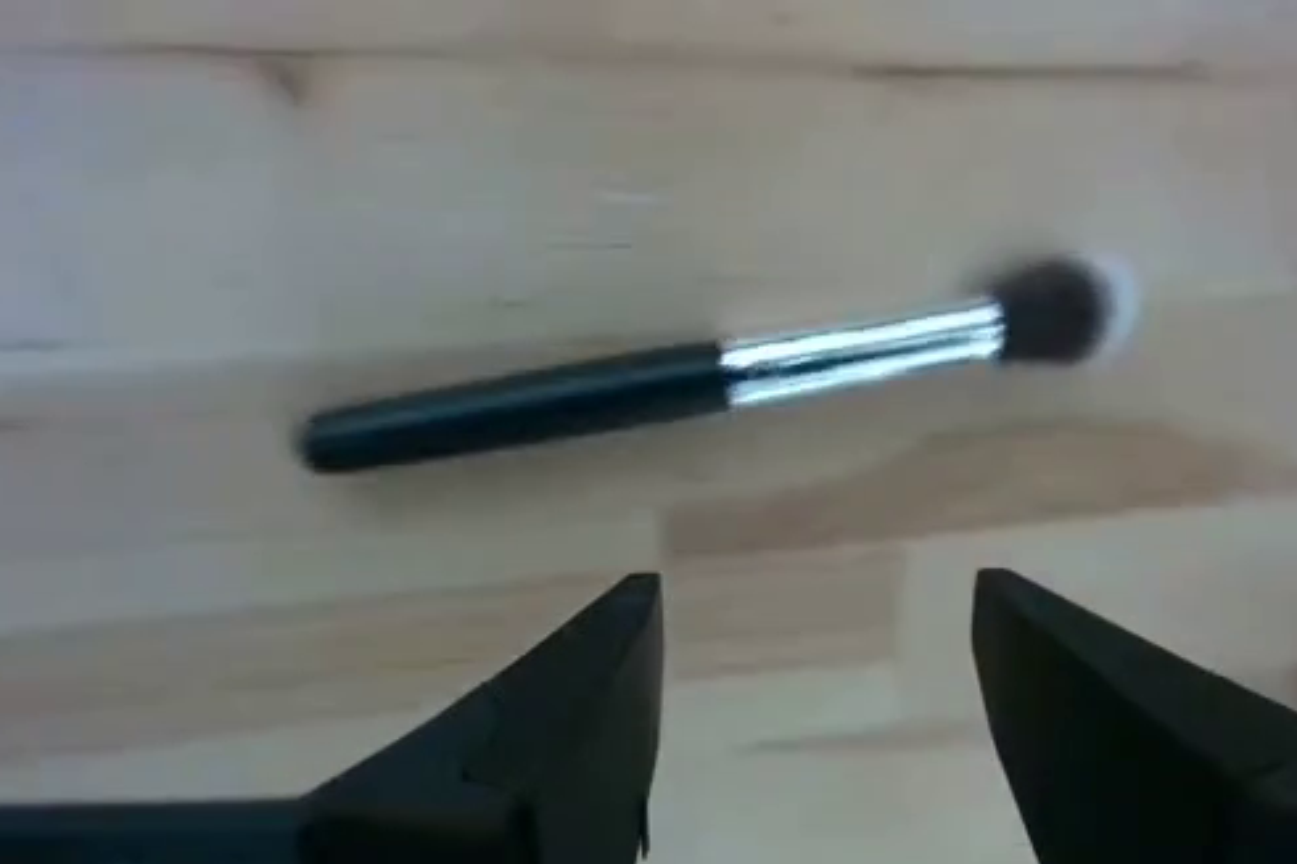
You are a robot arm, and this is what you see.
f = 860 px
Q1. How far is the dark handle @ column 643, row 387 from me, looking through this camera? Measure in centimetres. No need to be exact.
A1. Close to 15 centimetres.

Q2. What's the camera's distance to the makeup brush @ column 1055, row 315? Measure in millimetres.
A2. Close to 158 millimetres.

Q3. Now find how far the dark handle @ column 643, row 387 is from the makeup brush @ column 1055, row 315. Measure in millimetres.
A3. About 76 millimetres.

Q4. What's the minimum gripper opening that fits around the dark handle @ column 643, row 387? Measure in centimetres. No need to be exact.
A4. The dark handle @ column 643, row 387: about 1 centimetre.

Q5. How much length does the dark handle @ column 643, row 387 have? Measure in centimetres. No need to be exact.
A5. Roughly 7 centimetres.

